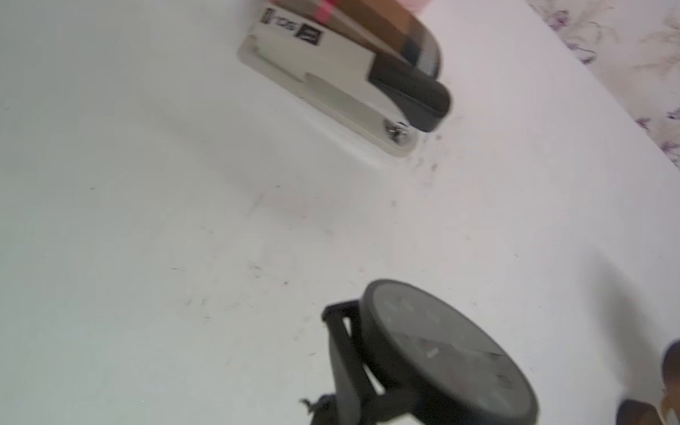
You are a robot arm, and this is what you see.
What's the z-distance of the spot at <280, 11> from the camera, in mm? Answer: about 251 mm
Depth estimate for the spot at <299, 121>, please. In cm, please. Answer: about 28.1 cm
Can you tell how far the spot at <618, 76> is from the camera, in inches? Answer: about 18.8 in
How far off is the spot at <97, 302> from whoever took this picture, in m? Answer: about 0.211 m
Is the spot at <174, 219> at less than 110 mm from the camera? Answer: nope
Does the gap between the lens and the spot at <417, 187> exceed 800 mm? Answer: nope
